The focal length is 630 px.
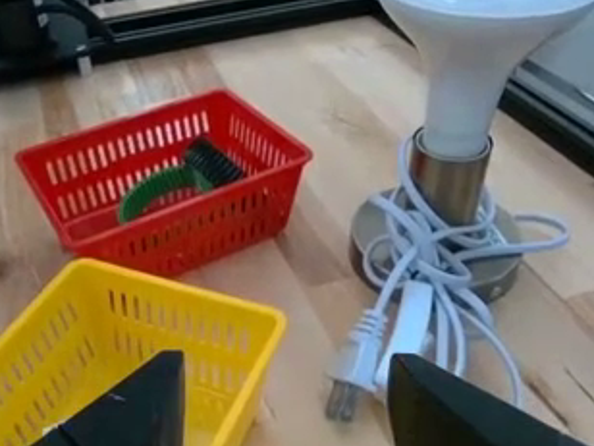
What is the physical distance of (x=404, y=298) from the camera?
30.9 centimetres

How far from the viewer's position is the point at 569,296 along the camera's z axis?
36.4cm

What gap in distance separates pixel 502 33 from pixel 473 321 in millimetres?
129

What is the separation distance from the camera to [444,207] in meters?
0.347

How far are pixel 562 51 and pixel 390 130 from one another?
270.3 centimetres

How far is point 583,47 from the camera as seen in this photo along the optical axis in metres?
2.941

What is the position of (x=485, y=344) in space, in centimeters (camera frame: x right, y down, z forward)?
(9.6, 6.3, 33.1)

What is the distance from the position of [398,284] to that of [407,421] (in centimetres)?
22.7

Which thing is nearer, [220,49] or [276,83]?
[276,83]

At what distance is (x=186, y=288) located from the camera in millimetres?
284

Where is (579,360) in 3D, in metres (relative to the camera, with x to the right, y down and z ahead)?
(0.141, 0.070, 0.327)

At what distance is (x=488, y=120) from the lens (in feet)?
1.066

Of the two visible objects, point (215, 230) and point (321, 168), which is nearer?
point (215, 230)

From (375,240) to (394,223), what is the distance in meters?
0.025

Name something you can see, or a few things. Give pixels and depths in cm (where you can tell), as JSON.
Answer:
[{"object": "green ring", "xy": [162, 186]}, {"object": "coiled cable", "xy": [431, 298]}, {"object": "red tray", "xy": [247, 122], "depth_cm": 42.3}]

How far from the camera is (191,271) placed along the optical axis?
0.376 metres

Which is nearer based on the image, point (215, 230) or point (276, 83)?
point (215, 230)

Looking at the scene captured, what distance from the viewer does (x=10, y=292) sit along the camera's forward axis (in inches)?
14.20
